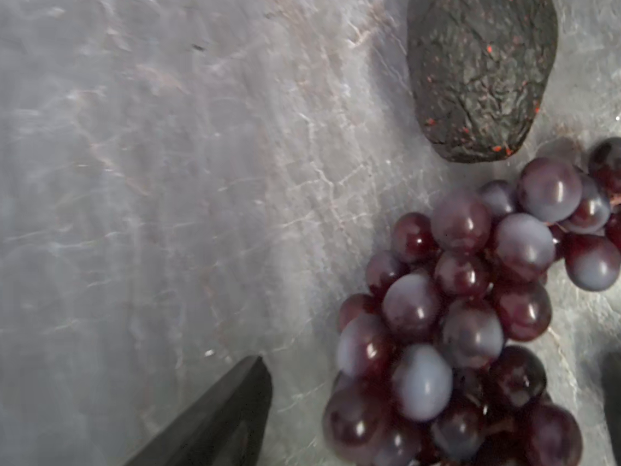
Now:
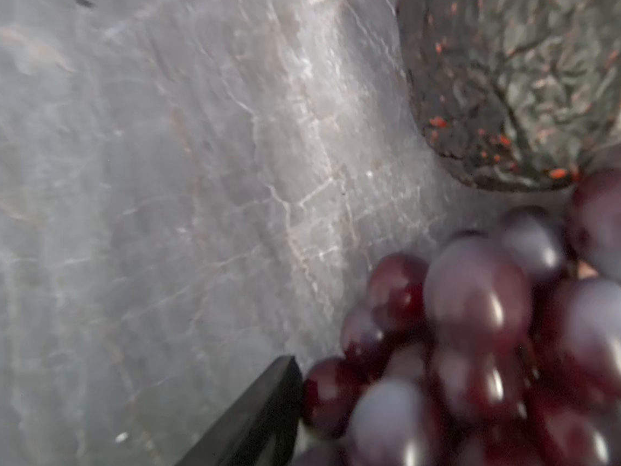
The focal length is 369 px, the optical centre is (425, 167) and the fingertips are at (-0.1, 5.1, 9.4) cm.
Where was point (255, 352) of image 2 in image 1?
[306, 289]
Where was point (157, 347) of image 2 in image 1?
[237, 286]
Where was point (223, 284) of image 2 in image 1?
[285, 240]
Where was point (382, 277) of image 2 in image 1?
[401, 228]
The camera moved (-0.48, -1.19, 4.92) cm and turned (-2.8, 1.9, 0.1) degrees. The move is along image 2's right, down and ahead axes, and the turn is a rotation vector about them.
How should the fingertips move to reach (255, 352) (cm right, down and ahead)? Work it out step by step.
Same point in image 1: (306, 289)
Lens distortion: small
With the camera's turn undone = (306, 289) rotated by (2.8, -1.9, -0.1) degrees = (294, 271)
Parallax in y = 271 − 352 = -81 px
Pixels from centre = 271 − 167 = 104 px
Depth = (focal length × move down − pixels from centre × move ahead) / parallax = (369 × (-1.19) − 104 × 4.92) / (-81) = (-439.11 − 511.68) / (-81) = -950.79 / (-81) = 11.7 cm
Right of the camera ≈ -5.4 cm
Down from the camera ≈ 5.5 cm
From the fingertips = (right, down, depth) − fingertips = (-5.4, 5.5, 11.7) − (-0.1, 5.1, 9.4) = (-5.3, 0.4, 2.3) cm
Between the fingers? no
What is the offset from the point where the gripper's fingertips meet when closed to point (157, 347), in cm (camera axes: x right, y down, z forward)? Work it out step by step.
Same point in image 1: (237, 286)
Lens distortion: small
With the camera's turn undone = (237, 286) rotated by (2.8, -1.9, -0.1) degrees = (224, 269)
Parallax in y = 269 − 347 = -78 px
Pixels from centre = 269 − 167 = 102 px
Depth = (focal length × move down − pixels from centre × move ahead) / parallax = (369 × (-1.19) − 102 × 4.92) / (-78) = (-439.11 − 501.84) / (-78) = -940.95 / (-78) = 12.1 cm
Right of the camera ≈ -8.8 cm
Down from the camera ≈ 5.5 cm
From the fingertips = (right, down, depth) − fingertips = (-8.8, 5.5, 12.1) − (-0.1, 5.1, 9.4) = (-8.7, 0.4, 2.7) cm
Between the fingers? no
